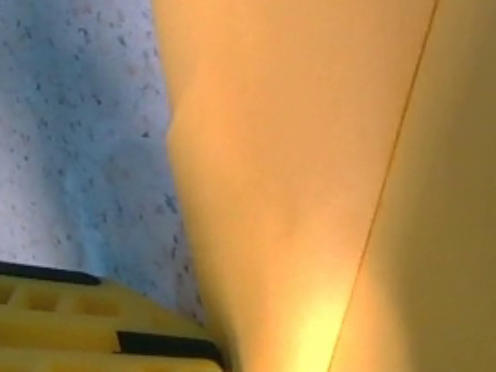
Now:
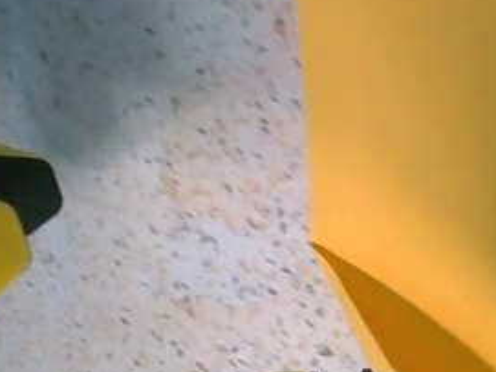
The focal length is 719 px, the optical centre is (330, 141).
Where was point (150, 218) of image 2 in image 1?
out of view
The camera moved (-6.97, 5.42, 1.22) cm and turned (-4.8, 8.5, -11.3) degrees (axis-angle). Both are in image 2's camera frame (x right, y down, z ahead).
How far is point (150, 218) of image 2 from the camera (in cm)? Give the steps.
Match in image 1: out of view, so can't triangulate
Estimated depth ≈ 21.4 cm
